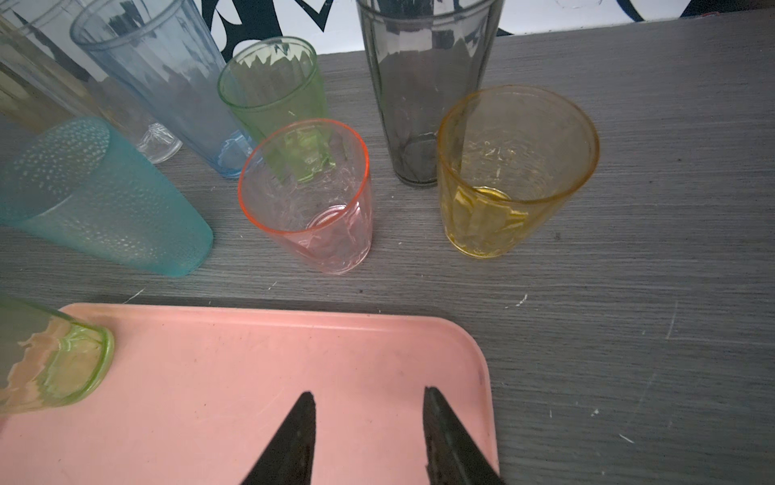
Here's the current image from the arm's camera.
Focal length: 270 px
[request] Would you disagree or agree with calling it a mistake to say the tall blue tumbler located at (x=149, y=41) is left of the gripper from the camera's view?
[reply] Disagree
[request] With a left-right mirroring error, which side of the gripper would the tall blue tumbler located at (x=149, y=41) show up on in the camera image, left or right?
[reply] Right
